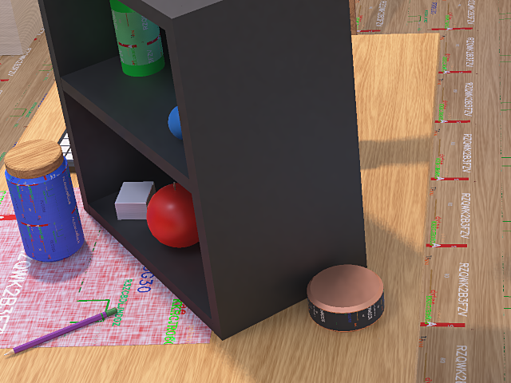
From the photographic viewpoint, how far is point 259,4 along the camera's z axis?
115.6 centimetres

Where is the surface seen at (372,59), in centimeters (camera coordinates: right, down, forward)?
(18.0, -20.4, 184.3)

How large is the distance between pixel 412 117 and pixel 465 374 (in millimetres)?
764

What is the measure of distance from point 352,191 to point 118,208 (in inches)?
12.82

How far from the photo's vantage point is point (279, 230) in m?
1.30

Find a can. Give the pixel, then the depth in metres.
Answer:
(346,298), 1.304 metres

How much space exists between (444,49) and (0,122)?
4.148 ft

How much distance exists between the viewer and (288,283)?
1.34 m

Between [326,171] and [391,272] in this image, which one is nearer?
[326,171]

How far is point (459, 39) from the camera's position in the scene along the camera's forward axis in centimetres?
344.0

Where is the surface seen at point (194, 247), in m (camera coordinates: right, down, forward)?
(-0.074, 0.068, 1.442)

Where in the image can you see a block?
(134,199)

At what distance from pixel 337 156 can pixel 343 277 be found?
13.9 centimetres

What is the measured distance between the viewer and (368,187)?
1545 mm

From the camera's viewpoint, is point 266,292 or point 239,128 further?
point 266,292

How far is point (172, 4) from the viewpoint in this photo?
113.6cm

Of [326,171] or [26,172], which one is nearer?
[326,171]

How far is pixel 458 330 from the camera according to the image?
2.38 metres

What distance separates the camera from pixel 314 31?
47.58 inches
